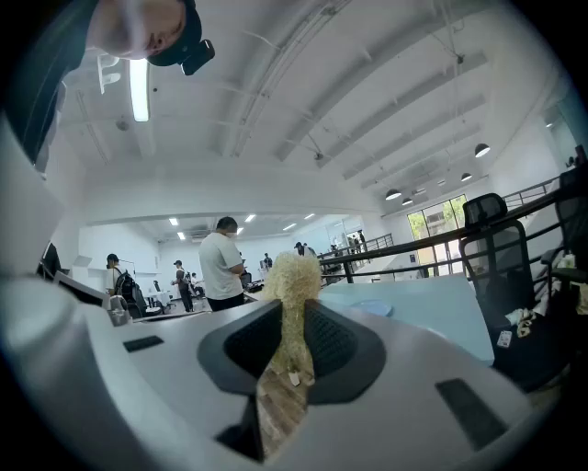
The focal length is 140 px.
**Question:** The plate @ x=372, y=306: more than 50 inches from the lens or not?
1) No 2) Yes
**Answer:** 1)

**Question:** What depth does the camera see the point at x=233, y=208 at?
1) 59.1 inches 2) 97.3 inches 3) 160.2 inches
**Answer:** 2)

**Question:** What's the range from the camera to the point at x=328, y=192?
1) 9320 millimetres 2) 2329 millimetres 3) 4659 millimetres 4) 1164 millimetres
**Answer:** 3)

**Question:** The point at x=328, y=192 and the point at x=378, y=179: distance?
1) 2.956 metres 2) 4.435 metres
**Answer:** 1)

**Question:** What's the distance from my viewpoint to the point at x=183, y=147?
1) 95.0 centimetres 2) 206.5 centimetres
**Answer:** 2)

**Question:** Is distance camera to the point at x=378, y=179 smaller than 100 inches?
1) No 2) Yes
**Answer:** 1)

